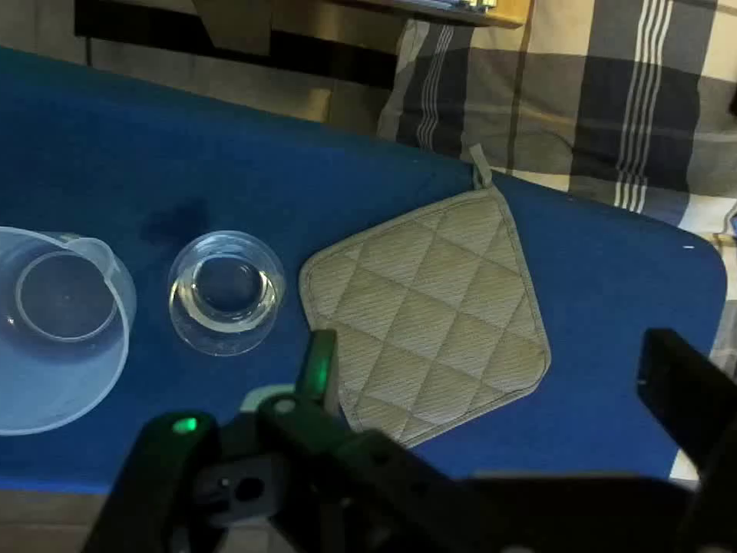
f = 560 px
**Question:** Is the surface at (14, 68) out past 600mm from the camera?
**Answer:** no

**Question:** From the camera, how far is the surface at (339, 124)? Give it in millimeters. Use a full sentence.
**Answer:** The distance between the lens and the surface at (339, 124) is 1333mm.

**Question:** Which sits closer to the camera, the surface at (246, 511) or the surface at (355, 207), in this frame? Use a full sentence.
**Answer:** Comparing how far the surface at (246, 511) and the surface at (355, 207) are from the camera, the nearer is the surface at (246, 511).

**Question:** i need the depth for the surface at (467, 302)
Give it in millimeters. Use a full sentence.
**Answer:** The depth of the surface at (467, 302) is 531mm.

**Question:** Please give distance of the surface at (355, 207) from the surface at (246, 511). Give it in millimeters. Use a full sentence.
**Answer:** Measured point to point, the surface at (355, 207) and the surface at (246, 511) are 397mm apart.

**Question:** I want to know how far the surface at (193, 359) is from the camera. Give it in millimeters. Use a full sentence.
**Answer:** The range from the camera to the surface at (193, 359) is 493mm.

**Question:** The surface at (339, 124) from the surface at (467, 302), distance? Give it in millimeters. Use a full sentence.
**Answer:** Taking depth into account, the surface at (339, 124) and the surface at (467, 302) are 904mm apart.

